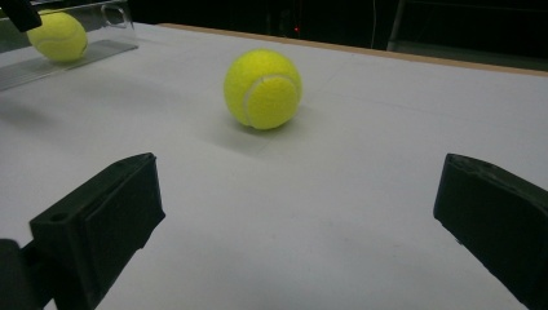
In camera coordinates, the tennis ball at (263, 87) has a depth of 0.21 m.
